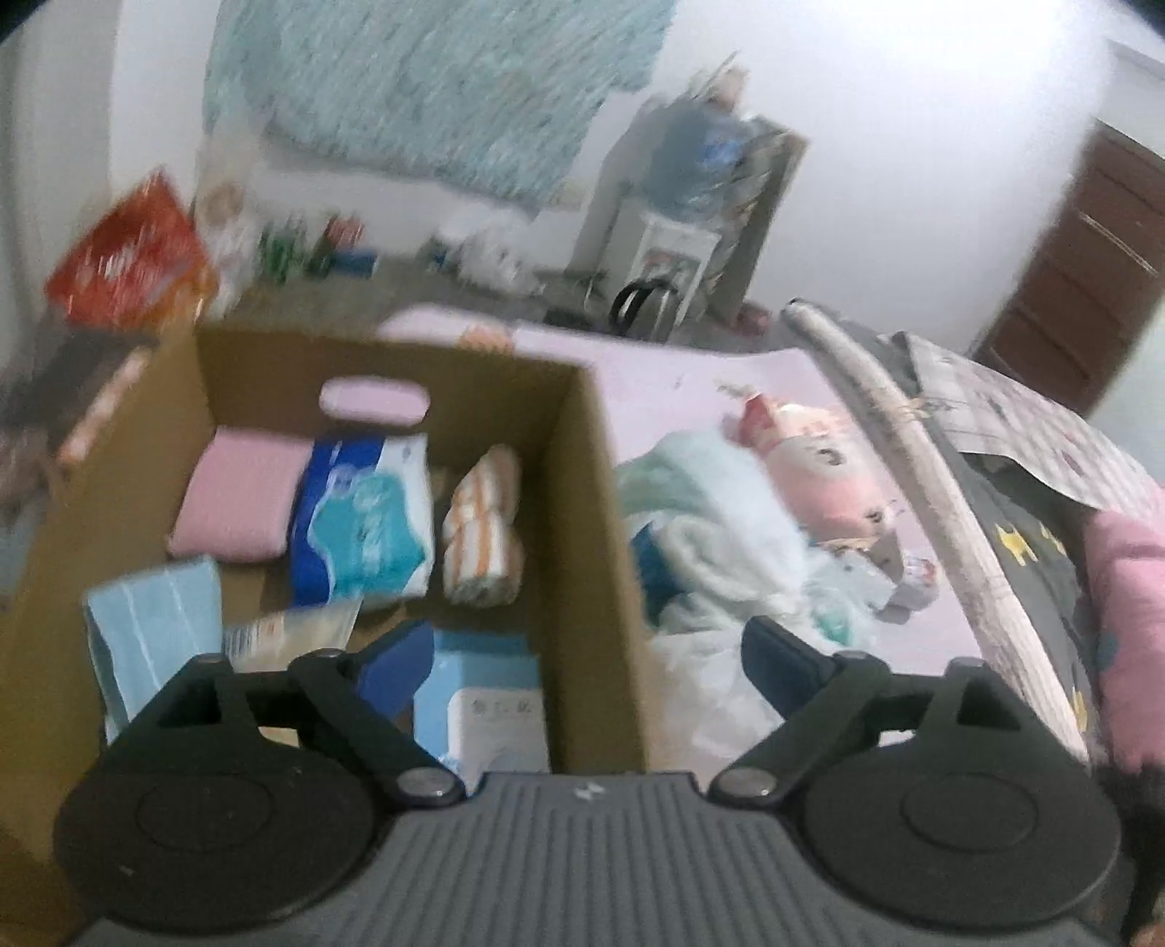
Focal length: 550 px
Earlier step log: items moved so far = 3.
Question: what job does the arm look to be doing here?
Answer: sorting or packing items in a box

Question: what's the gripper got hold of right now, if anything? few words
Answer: nothing, jaws are open

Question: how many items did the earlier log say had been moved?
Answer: The log said 3 items had been moved.

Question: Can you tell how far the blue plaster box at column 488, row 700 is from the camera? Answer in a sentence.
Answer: The blue plaster box at column 488, row 700 lies at roughly 0.281 meters from the camera.

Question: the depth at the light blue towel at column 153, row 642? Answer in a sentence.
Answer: The depth of the light blue towel at column 153, row 642 is 0.212 meters.

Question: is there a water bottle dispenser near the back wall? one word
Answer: Yes

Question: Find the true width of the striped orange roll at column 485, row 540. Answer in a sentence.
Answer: Edge to edge, the striped orange roll at column 485, row 540 spans 0.046 meters.

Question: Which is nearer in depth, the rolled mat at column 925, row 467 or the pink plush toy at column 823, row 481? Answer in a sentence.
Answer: Of the pink plush toy at column 823, row 481 and the rolled mat at column 925, row 467, the one nearer the lens is the pink plush toy.

